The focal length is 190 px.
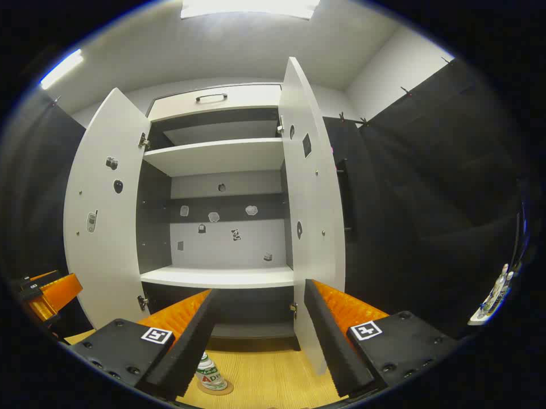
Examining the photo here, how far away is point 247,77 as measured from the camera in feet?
5.44

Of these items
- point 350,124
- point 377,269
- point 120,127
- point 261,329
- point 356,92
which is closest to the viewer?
point 120,127

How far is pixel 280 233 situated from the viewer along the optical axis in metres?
0.79

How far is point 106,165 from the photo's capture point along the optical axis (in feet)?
1.01

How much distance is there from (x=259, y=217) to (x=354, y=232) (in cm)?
58.3

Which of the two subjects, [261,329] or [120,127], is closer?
[120,127]

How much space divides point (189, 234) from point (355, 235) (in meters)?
0.89

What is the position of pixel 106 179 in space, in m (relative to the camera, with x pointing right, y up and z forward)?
(-0.421, 0.078, 0.315)

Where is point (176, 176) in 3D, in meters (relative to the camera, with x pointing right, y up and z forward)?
(-0.463, 0.157, 0.776)

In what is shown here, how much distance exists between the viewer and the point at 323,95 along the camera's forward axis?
181.1 centimetres

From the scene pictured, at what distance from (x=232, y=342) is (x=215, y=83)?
2.47 m

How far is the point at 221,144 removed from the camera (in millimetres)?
512

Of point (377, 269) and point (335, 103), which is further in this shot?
point (335, 103)

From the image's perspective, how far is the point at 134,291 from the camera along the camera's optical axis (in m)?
0.37

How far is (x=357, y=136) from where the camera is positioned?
112.9cm

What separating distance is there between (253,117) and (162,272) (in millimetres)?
743

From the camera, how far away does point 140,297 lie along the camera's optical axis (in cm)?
38.3
